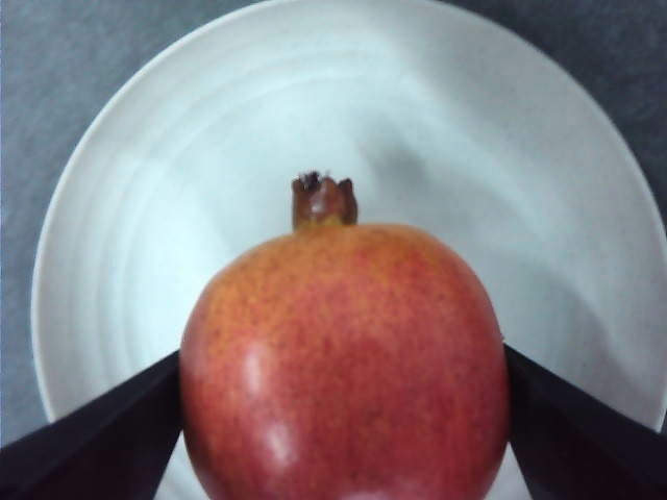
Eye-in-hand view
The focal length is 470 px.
Can you see whether the point at (x=610, y=290) or the point at (x=593, y=418) is farther from the camera?
The point at (x=610, y=290)
Which is closer to where the photo was taken from, the point at (x=476, y=36) or the point at (x=370, y=246)?
The point at (x=370, y=246)
Which is closer to the camera if you compare the point at (x=646, y=467) and the point at (x=164, y=152)?
The point at (x=646, y=467)
distance from camera to the point at (x=125, y=288)? A rough figure will do.
0.17 m
Estimate how far the point at (x=476, y=36) lies from the point at (x=370, y=246) in the physical scene. A rough figure will do.
0.10 m
